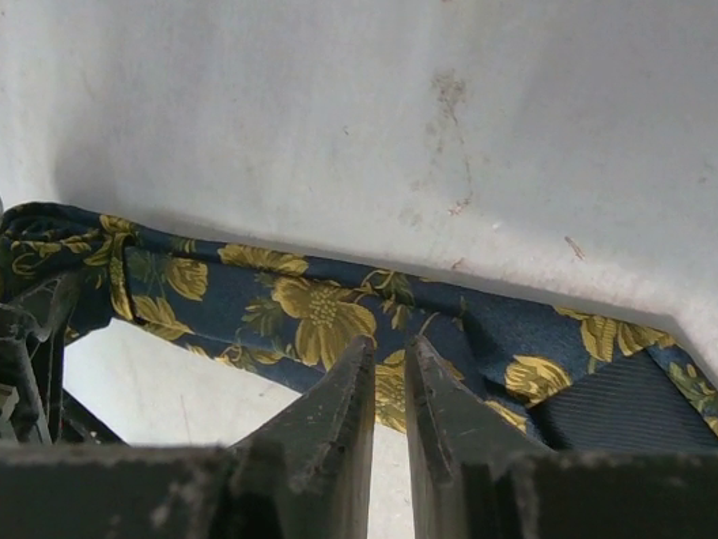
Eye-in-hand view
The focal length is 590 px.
Question: Point (x=147, y=494) closer than point (x=200, y=297)?
1) Yes
2) No
Answer: 1)

Question: What distance is point (x=521, y=272) from the camera at?
1) 6 centimeters
2) 10 centimeters
3) 17 centimeters
Answer: 3)

Question: Depth-wise, which is further back, point (x=599, y=436) or point (x=707, y=78)?
1) point (x=599, y=436)
2) point (x=707, y=78)
Answer: 1)

Question: Estimate the real-world distance between point (x=460, y=257) and point (x=33, y=25).
1) 35 centimeters
2) 22 centimeters
Answer: 2)

Question: Out of point (x=33, y=25) and point (x=460, y=257), which one is the farther away?
1) point (x=33, y=25)
2) point (x=460, y=257)
Answer: 1)

Question: What distance is there between point (x=707, y=78) and point (x=599, y=436)?
1) 16 centimeters
2) 23 centimeters
3) 7 centimeters
4) 10 centimeters
Answer: 4)

